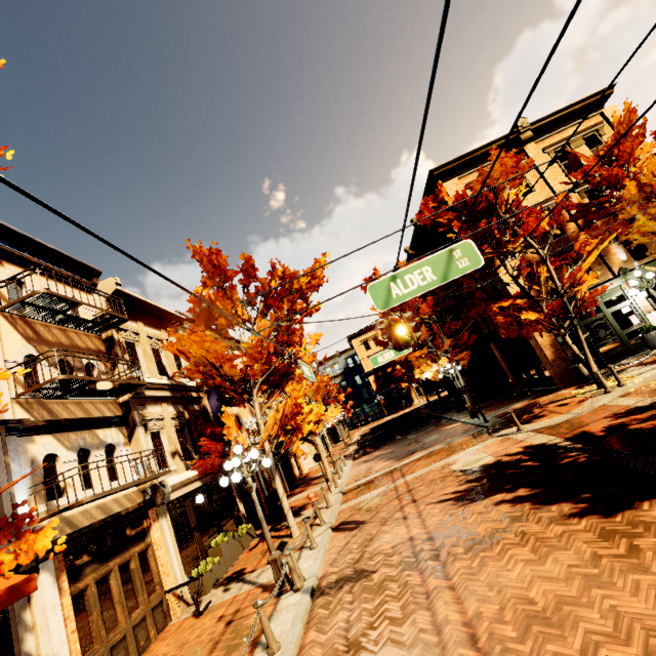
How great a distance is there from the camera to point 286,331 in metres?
13.7

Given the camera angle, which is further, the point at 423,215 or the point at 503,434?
the point at 423,215

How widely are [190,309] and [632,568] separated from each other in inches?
537

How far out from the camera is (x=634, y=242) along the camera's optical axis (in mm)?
14742

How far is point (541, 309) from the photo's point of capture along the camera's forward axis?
1479 cm

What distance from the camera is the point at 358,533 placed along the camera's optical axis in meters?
10.1

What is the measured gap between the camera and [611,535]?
5.29 meters

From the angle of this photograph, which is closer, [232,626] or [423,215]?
[232,626]

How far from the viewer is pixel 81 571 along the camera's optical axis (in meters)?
7.75

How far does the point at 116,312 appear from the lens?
12039mm

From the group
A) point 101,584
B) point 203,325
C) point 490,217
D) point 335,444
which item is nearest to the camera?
point 101,584

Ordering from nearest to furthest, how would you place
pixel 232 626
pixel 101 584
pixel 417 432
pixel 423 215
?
pixel 232 626 < pixel 101 584 < pixel 423 215 < pixel 417 432

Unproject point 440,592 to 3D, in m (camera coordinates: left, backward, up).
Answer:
(-1.97, -5.76, -4.65)

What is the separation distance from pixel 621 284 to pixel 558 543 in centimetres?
1720

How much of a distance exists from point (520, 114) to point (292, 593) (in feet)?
32.4

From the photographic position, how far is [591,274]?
14.0 meters

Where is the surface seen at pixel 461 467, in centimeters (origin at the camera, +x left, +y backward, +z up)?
(-484, -1188, -507)

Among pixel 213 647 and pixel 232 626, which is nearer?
pixel 213 647

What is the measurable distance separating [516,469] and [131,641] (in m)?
11.0

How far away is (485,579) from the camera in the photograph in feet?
18.3

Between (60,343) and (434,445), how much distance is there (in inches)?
665

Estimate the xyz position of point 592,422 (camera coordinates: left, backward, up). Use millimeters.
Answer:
(-8488, -10508, -3037)

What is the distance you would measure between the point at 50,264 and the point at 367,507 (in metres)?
13.9
